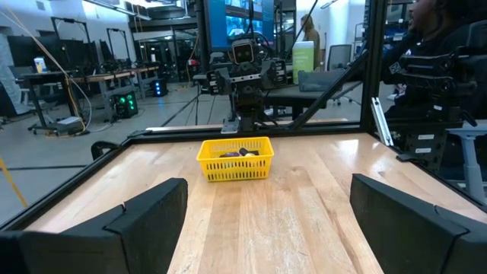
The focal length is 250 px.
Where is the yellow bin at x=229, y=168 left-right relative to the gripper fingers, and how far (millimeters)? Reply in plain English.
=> Approximately 43 millimeters left.
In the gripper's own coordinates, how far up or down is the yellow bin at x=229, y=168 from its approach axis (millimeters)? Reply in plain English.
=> Go 165 millimeters down.
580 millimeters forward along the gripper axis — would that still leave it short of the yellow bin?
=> Nope.
